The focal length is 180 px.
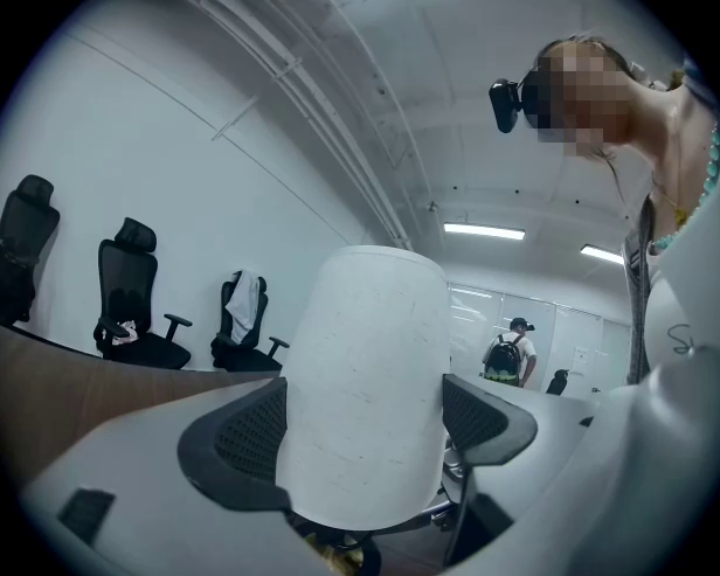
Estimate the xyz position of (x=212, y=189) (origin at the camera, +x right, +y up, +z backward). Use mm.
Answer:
(-1278, 852, -1160)

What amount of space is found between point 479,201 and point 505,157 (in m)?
0.999

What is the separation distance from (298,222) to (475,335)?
358.9 cm

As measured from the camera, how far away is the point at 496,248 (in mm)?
3203

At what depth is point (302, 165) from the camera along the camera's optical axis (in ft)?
6.021

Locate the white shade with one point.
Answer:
(366, 375)

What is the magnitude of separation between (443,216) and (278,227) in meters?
3.206

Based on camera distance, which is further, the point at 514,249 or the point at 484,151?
the point at 514,249

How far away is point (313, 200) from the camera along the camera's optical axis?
208.9 centimetres

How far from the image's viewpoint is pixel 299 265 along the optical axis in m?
2.085

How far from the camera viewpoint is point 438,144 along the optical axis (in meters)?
2.079

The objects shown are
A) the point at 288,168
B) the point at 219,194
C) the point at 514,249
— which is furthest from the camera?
the point at 514,249

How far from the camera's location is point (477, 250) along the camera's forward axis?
341.3 cm

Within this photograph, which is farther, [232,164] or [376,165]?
[376,165]

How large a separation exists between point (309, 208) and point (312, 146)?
2.760 ft

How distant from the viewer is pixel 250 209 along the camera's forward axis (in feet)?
4.887

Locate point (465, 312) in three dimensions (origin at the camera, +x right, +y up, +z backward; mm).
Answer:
(2141, -494, -3229)

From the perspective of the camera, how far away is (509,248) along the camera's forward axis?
305.5 cm
